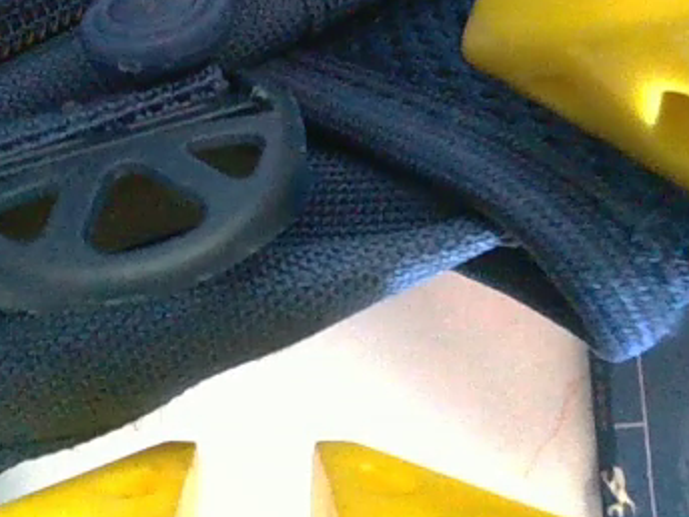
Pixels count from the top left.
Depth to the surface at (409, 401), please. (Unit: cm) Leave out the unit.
22.5
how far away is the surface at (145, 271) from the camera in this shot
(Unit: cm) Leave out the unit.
6.6
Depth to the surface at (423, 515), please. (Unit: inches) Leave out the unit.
3.0
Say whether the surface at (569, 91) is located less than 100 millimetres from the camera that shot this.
Yes.
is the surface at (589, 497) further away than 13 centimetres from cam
Yes.
